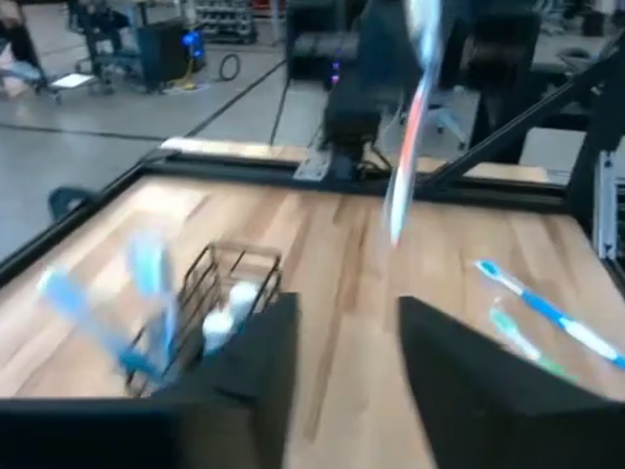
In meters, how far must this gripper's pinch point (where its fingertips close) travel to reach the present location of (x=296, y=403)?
0.292

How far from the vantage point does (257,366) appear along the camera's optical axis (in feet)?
0.222

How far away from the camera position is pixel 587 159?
0.597 m

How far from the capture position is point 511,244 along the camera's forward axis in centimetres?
58.0

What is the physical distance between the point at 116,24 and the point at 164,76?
27.88 inches

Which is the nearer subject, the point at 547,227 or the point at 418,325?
the point at 418,325

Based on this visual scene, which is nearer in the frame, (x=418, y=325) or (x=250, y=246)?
(x=418, y=325)

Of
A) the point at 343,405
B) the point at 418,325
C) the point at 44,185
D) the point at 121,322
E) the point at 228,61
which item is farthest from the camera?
the point at 228,61

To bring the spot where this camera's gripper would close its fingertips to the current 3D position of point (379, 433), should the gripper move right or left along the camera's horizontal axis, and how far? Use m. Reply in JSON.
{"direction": "right", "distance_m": 0.046}

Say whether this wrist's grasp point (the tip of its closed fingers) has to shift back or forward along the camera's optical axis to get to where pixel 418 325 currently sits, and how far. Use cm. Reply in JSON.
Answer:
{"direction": "back", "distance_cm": 2.1}

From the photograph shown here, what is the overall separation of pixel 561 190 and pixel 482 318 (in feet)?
1.138

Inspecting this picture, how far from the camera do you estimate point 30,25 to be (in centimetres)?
389.2

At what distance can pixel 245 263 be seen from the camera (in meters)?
0.542

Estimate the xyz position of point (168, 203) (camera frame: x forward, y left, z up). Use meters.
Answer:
(0.670, 0.229, 0.048)

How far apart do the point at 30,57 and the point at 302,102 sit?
2.511 meters

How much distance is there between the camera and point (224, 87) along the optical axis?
4256 mm

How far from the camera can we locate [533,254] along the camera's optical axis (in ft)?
1.836

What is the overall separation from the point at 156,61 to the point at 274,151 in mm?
3819

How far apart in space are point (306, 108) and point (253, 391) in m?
3.734

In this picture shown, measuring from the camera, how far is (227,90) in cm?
416.9

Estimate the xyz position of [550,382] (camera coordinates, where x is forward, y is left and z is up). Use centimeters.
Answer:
(6.3, -3.6, -2.2)

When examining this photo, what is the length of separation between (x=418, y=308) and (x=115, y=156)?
314.2cm

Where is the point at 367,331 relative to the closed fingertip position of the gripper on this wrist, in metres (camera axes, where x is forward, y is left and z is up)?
(0.334, -0.048, -0.082)

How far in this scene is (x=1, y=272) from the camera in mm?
498

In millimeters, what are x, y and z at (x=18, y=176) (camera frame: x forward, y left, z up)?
(2613, 1841, 362)

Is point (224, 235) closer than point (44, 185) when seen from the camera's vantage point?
Yes

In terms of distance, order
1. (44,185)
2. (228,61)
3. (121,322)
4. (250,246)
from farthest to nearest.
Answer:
(228,61) → (44,185) → (250,246) → (121,322)
